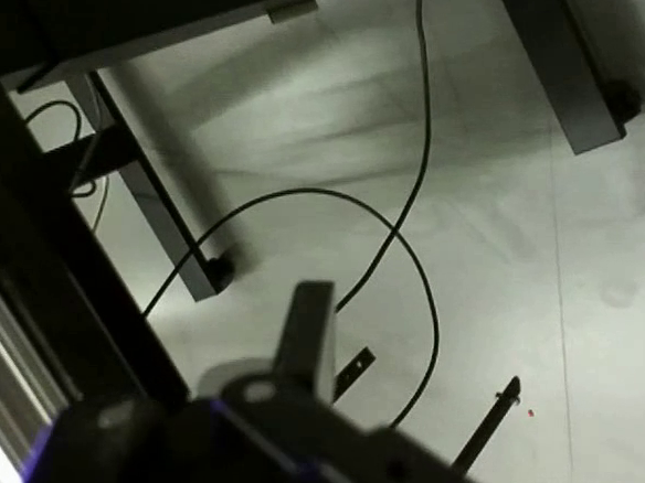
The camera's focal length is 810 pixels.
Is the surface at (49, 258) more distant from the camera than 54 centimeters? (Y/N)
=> N.
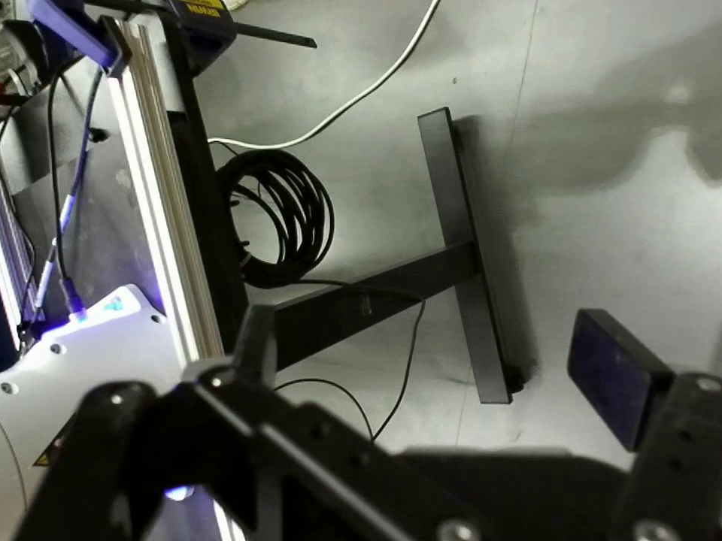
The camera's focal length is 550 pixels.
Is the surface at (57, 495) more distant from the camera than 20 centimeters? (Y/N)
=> N.
